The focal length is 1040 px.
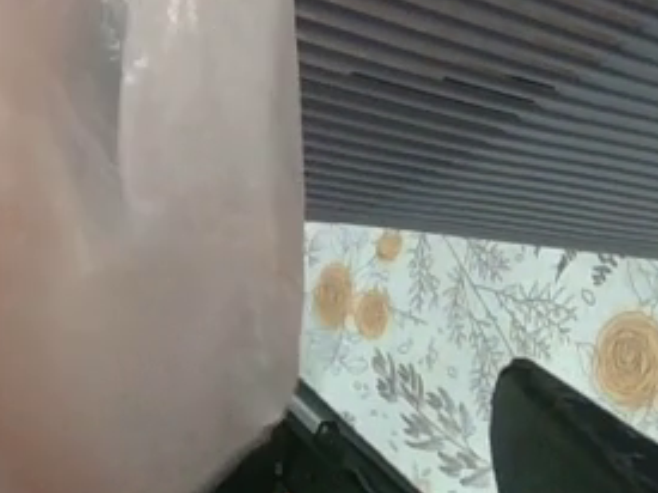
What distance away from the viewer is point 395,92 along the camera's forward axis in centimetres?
19.9

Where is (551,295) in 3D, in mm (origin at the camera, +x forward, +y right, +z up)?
(471, 99, -22)

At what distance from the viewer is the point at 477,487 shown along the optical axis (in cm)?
48.9

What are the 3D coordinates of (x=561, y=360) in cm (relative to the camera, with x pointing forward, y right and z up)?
(46.0, 10.1, -5.0)

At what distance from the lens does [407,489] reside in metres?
0.536

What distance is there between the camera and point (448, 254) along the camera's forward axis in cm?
53.2

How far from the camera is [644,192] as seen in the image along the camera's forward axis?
0.278 metres

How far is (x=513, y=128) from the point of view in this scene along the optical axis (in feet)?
0.732

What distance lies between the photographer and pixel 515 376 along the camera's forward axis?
0.136 m

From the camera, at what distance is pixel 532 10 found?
0.612ft

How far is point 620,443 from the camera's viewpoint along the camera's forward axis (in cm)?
10.8

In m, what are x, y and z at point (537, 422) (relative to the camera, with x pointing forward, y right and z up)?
(0.123, 0.024, -0.021)
